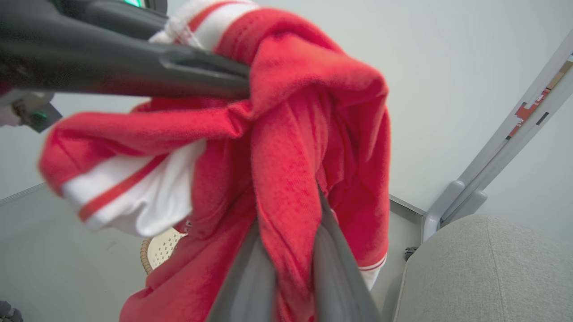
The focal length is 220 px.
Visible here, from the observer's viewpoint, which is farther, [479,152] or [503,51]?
[479,152]

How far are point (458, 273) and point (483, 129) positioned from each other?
45.7 cm

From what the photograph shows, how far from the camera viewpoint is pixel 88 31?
0.060 m

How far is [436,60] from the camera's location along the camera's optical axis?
22.63 inches

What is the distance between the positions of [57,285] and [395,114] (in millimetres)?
950

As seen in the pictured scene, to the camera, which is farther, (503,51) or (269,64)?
(503,51)

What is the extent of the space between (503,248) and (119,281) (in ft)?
2.385

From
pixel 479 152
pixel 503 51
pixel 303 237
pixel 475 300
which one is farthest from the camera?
pixel 479 152

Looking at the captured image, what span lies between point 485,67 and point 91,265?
105.7 centimetres

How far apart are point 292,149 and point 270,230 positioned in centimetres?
2.6

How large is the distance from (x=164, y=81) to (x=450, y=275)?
451 millimetres

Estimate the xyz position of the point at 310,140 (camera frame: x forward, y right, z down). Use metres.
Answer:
(0.077, 0.008, -0.007)

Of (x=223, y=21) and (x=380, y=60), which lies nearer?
(x=223, y=21)

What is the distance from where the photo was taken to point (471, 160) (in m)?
0.628

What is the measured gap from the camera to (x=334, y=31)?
26.19 inches

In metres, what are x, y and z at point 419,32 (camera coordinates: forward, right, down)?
(0.568, 0.353, -0.338)

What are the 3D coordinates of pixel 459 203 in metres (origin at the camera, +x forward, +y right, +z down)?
(0.678, 0.547, 0.135)

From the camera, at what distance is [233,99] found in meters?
0.074

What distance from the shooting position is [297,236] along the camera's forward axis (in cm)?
6.6

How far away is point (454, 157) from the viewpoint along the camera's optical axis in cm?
64.5

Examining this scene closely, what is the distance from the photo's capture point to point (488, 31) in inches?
19.66

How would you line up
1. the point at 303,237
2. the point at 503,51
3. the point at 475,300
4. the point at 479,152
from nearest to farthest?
1. the point at 303,237
2. the point at 475,300
3. the point at 503,51
4. the point at 479,152

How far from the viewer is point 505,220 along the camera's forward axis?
0.386m
